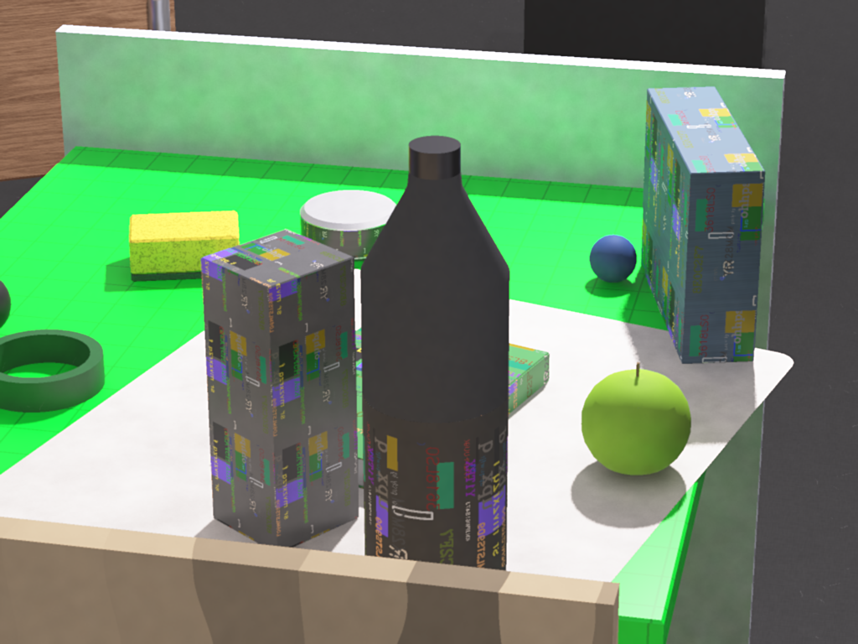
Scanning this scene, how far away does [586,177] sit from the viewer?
214.0cm

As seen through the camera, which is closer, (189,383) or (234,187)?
(189,383)

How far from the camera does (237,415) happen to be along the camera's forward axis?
4.976ft

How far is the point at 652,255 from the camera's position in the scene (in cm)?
190.8

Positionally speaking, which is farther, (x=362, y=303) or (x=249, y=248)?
(x=249, y=248)

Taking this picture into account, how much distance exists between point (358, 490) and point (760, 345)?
0.708m

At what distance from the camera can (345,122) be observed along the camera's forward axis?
2169 millimetres

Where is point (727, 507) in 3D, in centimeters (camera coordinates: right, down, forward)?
(28.7, 17.9, 224.8)

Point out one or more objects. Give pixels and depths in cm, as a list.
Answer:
- box (281, 387): 148.6 cm
- bottle (436, 374): 134.8 cm

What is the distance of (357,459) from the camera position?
155.6 centimetres

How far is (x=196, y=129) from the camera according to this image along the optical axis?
7.234 feet

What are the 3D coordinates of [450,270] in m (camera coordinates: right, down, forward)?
(0.012, -0.029, 1.331)

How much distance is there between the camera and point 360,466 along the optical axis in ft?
5.277

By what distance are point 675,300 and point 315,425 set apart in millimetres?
401

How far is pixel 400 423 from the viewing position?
1366mm

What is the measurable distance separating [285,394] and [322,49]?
719mm

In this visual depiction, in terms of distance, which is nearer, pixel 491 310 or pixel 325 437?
pixel 491 310

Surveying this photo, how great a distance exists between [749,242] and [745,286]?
0.117ft
